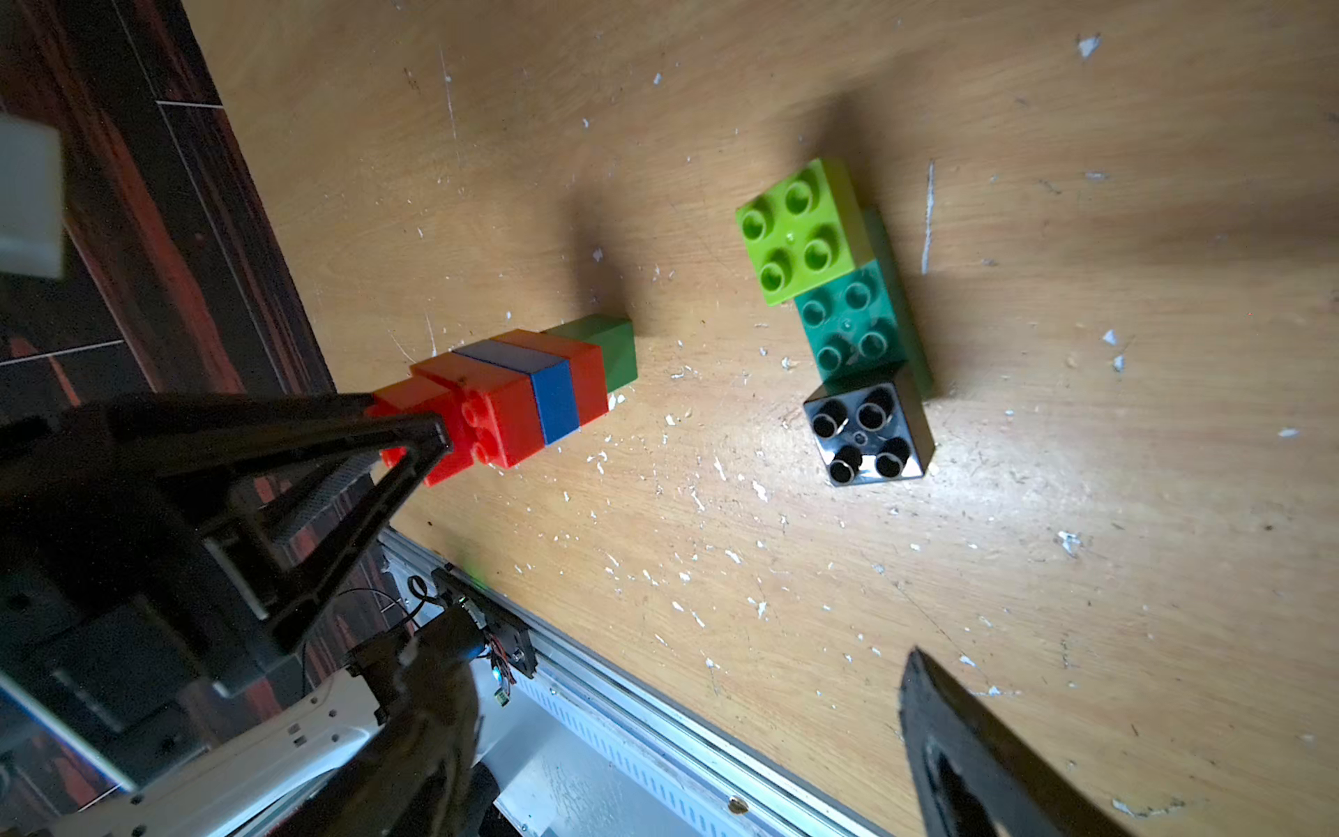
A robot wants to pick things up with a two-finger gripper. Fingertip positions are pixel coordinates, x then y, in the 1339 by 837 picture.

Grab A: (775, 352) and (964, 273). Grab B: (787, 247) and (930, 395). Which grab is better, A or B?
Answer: A

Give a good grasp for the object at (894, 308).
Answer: [[792, 342], [937, 293]]

